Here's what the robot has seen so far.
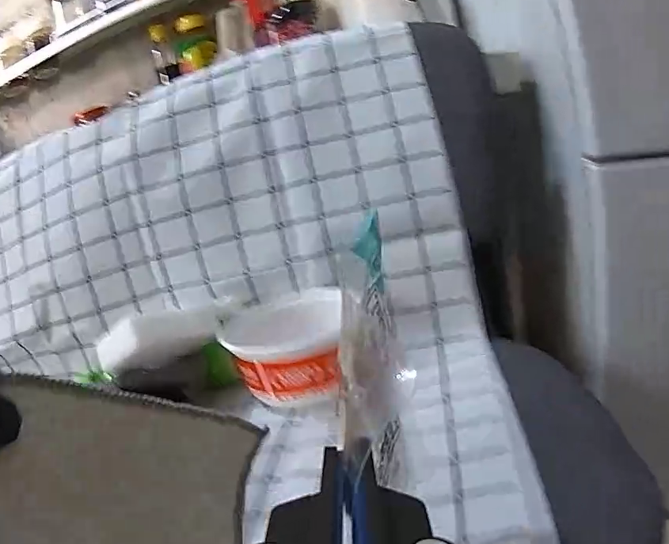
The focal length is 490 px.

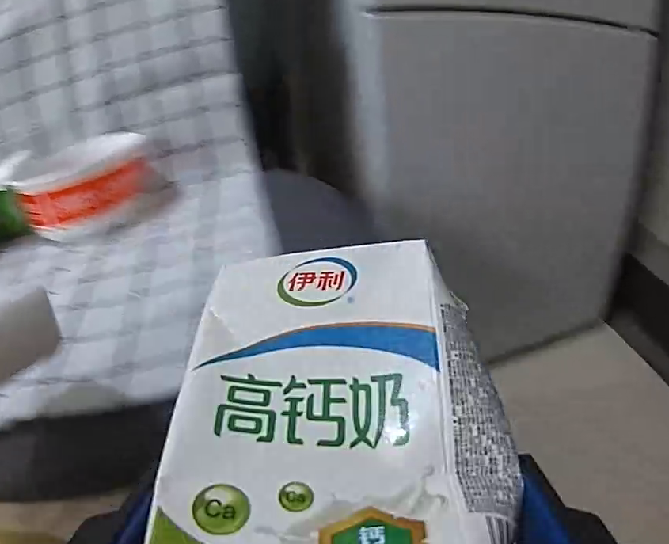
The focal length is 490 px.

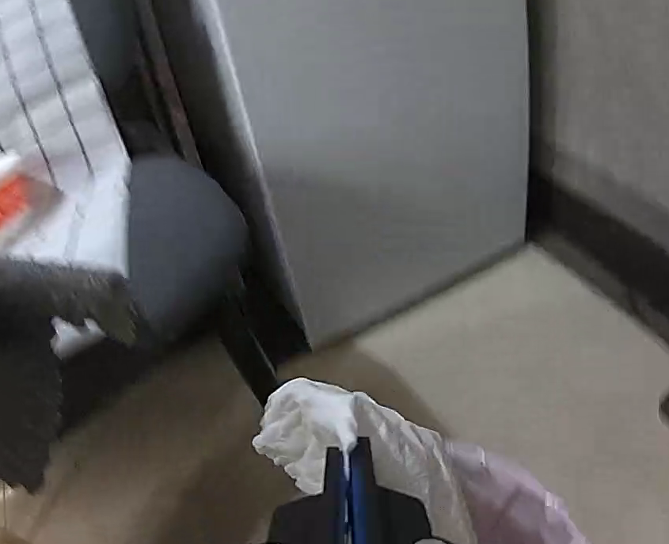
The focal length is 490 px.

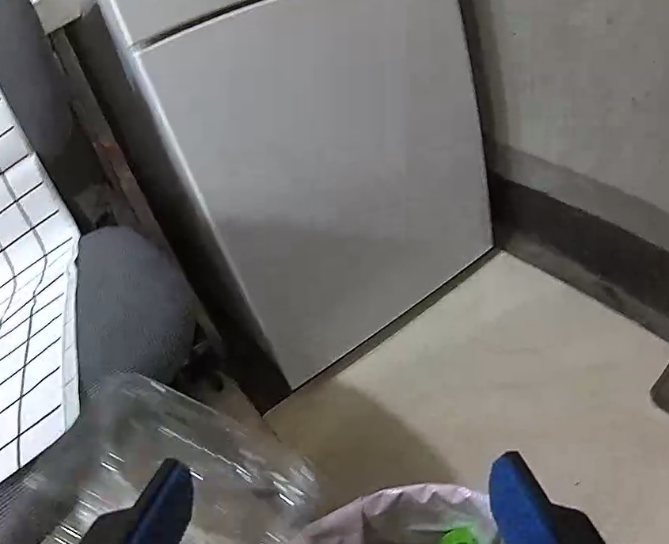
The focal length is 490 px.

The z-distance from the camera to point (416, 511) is 35.6 centimetres.
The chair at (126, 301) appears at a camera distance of 32.2 centimetres.
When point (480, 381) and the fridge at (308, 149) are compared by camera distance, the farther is point (480, 381).
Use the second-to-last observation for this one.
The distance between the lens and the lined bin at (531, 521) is 33.2 centimetres.
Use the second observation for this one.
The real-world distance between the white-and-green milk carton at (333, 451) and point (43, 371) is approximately 24.1 centimetres.
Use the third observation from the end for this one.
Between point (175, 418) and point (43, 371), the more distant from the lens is point (43, 371).
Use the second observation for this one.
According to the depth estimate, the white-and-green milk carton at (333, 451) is 9.5 centimetres from the camera.
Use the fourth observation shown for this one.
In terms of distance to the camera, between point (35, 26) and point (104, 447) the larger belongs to point (35, 26).
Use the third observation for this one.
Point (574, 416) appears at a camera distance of 66.6 centimetres.
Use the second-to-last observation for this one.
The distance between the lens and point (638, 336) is 76.5 centimetres.
